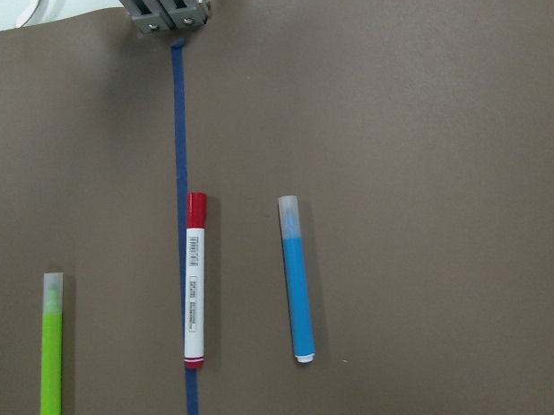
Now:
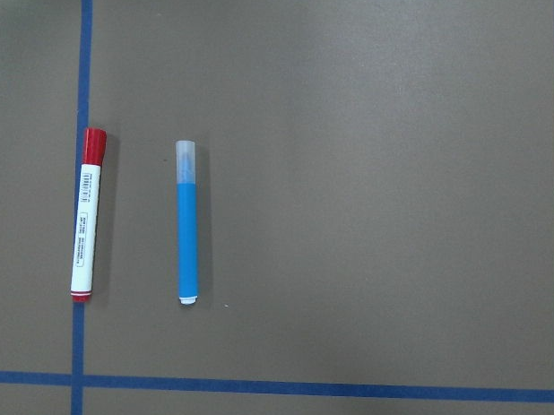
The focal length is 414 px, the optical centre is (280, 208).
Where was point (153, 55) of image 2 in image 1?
[246, 117]
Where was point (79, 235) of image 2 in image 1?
[190, 299]
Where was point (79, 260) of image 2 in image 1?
[191, 325]
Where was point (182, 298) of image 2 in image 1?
[299, 357]
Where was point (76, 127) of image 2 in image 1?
[176, 193]
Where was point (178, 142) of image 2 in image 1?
[281, 198]
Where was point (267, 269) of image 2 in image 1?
[384, 320]
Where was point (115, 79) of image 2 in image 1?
[210, 143]
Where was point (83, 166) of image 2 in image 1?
[189, 230]
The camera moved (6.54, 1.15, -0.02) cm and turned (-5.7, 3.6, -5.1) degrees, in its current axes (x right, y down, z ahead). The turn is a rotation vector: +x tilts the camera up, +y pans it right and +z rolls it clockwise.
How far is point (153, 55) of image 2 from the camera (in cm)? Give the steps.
Same point in image 1: (246, 117)
Lens distortion: small
Without the rotation = (246, 117) rotated by (5.7, -3.6, 5.1) degrees = (229, 68)
Disparity in x = 229 - 153 = 76 px
Pixels from centre = 229 - 280 = -51 px
Depth = (focal length * move right - pixels from centre * move ahead) / disparity = (414 * 6.54 - (-51) * (-0.02)) / 76 = (2707.56 - 1.02) / 76 = 2706.54 / 76 = 35.6 cm
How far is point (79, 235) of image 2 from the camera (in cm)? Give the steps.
Same point in image 1: (190, 299)
Lens distortion: small
Without the rotation = (190, 299) rotated by (5.7, -3.6, 5.1) degrees = (158, 248)
Disparity in x = 158 - 79 = 79 px
Pixels from centre = 158 - 280 = -122 px
Depth = (focal length * move right - pixels from centre * move ahead) / disparity = (414 * 6.54 - (-122) * (-0.02)) / 79 = (2707.56 - 2.44) / 79 = 2705.12 / 79 = 34.2 cm
